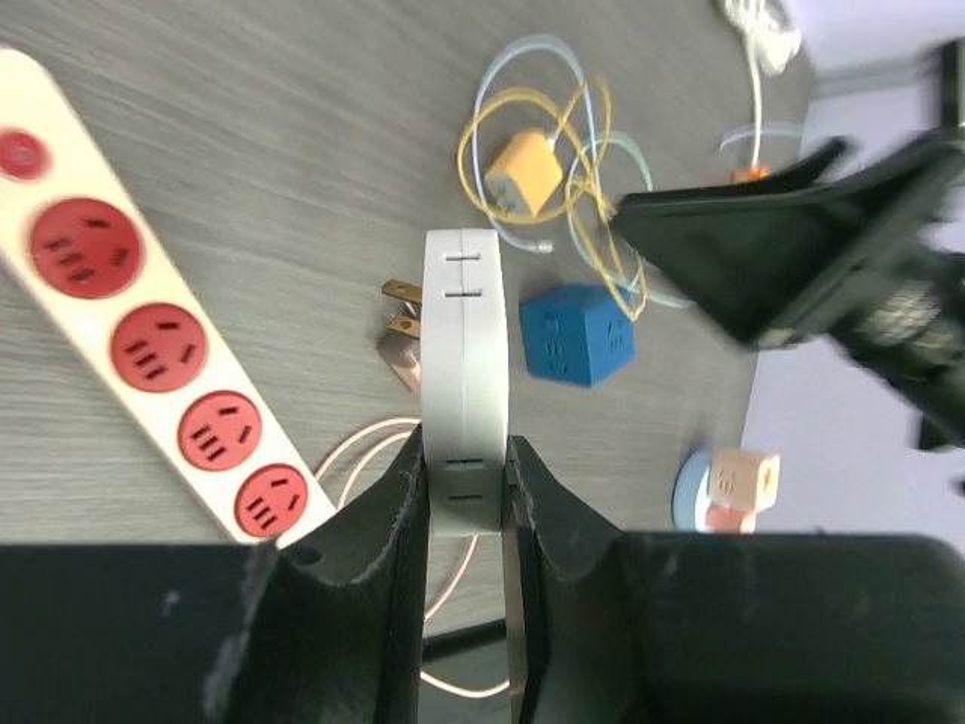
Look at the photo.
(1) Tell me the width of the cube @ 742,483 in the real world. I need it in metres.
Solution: 0.070 meters
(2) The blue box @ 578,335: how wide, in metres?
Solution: 0.082 meters
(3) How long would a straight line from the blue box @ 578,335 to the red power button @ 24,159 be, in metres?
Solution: 0.309 meters
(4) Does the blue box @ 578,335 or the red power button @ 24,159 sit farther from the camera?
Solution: The blue box
